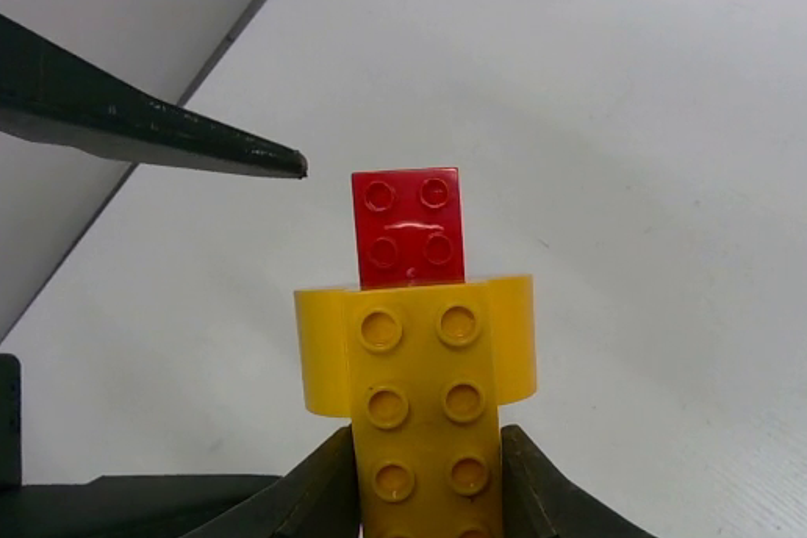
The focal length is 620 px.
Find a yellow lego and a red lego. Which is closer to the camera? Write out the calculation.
Yellow lego: at (418, 363), depth ≈ 13.0 cm
Red lego: at (408, 213), depth ≈ 17.7 cm
Compare the depths: 13.0 < 17.7
Closer to the camera: yellow lego
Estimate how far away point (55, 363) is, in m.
0.55
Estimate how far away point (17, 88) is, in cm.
12.4
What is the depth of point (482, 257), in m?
0.42
